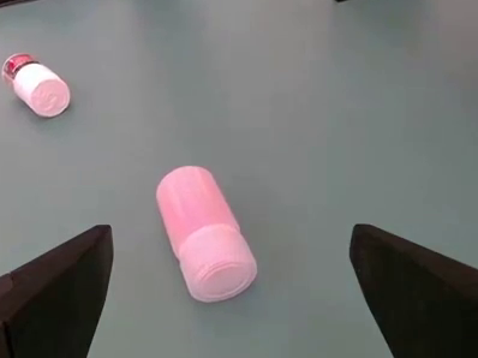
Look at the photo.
Forward distance along the gripper's axis, fingertips to the bottle at pixel (204, 233)? Roughly is fine. Answer: 2 in.
